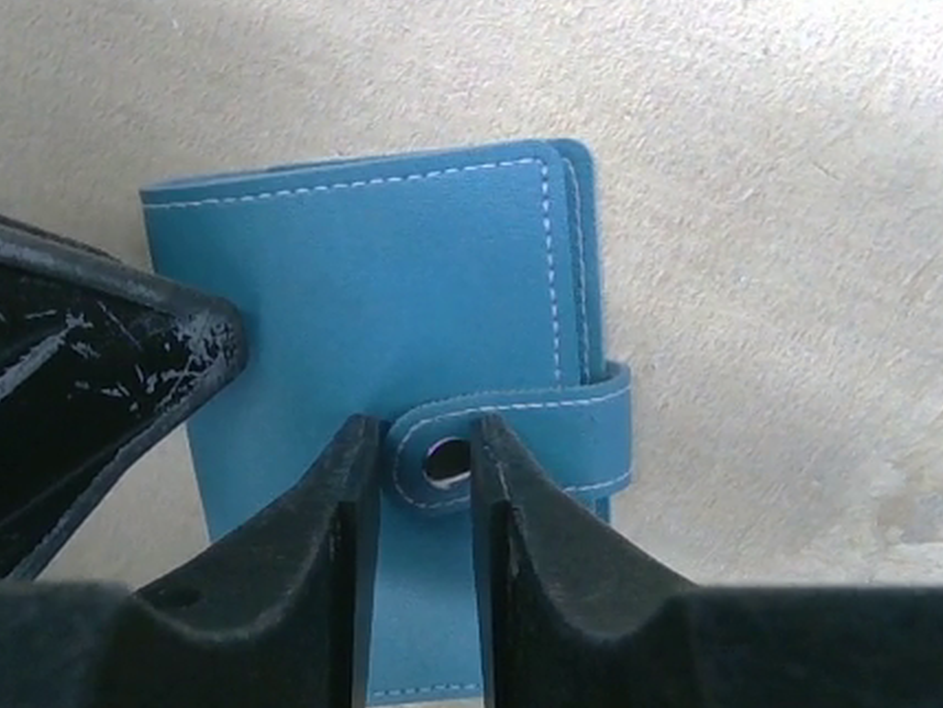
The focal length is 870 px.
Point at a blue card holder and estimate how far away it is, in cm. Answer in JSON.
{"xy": [414, 289], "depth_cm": 14.5}
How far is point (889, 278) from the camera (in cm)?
15.8
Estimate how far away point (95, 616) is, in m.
0.034
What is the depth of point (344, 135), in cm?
15.6
